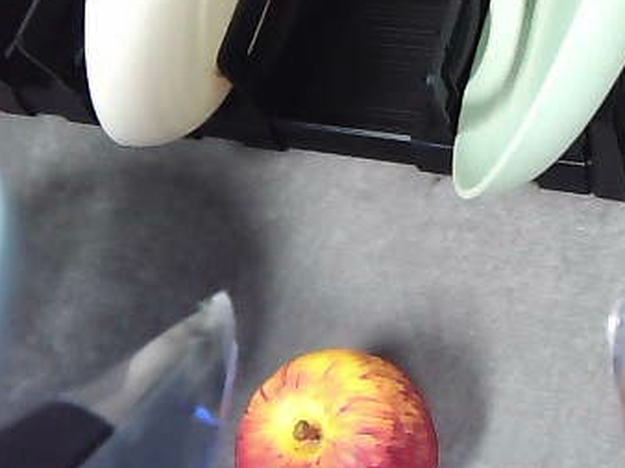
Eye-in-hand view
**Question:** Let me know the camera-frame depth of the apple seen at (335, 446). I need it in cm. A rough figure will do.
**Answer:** 30

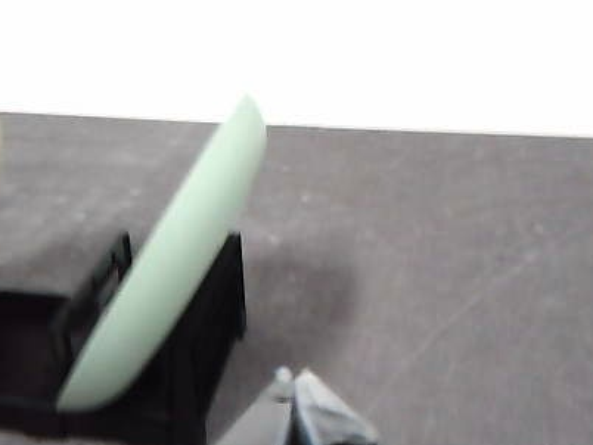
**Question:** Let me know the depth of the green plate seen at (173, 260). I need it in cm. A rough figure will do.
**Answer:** 27

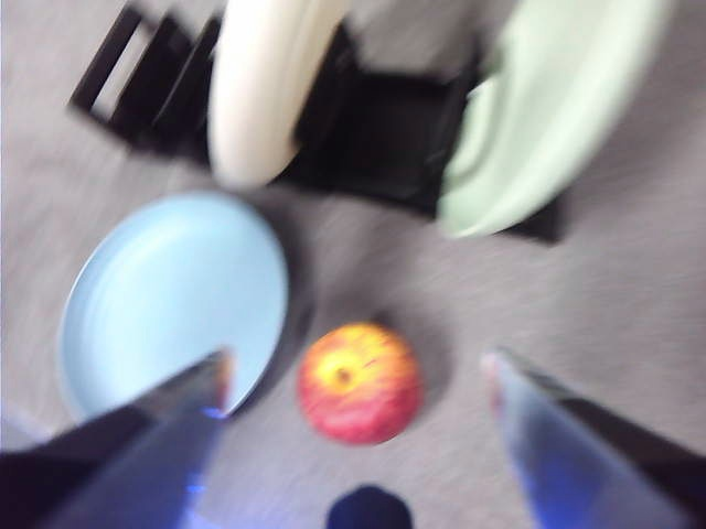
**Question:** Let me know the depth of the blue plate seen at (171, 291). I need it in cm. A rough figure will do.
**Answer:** 41

